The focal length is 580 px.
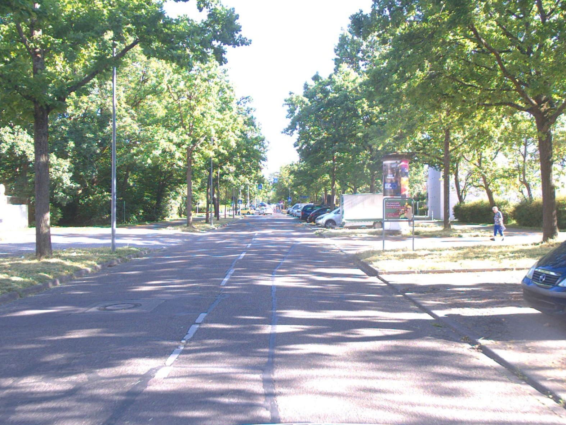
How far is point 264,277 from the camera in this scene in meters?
13.2

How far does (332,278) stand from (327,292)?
2079 millimetres

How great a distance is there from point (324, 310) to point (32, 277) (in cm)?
718

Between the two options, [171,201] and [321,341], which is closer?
[321,341]

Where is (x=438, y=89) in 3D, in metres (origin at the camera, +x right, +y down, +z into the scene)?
(6.28, -4.74, 23.38)

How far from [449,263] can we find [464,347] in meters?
7.86

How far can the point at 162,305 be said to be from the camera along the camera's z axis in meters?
9.54

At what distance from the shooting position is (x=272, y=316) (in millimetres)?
8447

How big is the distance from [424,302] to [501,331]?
2.44 m

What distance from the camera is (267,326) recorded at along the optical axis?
772cm

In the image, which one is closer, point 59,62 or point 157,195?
point 59,62

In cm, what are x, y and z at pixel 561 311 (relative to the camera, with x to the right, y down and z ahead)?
(354, 120, 735)

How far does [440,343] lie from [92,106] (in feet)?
137

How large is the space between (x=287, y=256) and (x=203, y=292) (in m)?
8.00

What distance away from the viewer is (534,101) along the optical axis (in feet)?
63.7

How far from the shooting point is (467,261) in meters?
14.7

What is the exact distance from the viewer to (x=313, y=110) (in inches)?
1845

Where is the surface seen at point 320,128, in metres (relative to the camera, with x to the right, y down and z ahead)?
(3.45, -7.28, 52.88)

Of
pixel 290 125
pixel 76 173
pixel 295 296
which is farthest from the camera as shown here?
pixel 290 125

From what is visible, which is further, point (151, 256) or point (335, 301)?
point (151, 256)

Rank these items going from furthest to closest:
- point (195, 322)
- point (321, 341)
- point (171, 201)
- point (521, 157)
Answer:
point (171, 201), point (521, 157), point (195, 322), point (321, 341)

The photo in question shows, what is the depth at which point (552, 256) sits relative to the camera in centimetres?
818

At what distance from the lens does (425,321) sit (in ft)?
27.2
